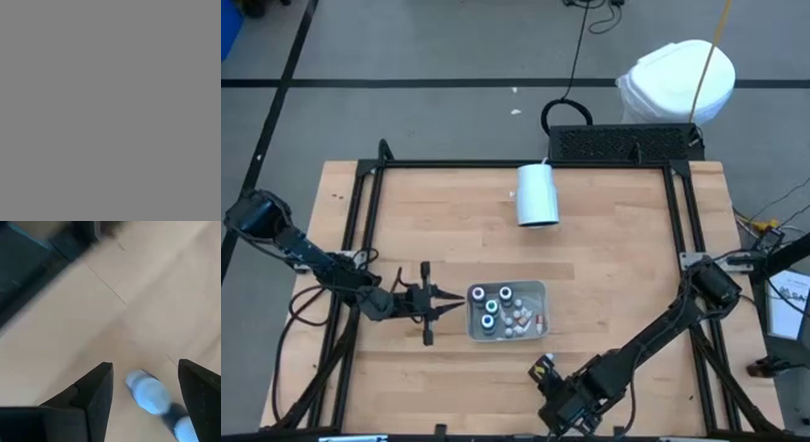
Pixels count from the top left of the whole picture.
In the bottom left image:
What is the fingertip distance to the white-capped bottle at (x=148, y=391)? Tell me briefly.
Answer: The white-capped bottle at (x=148, y=391) sits 0.5 in from the gripper's fingertips.
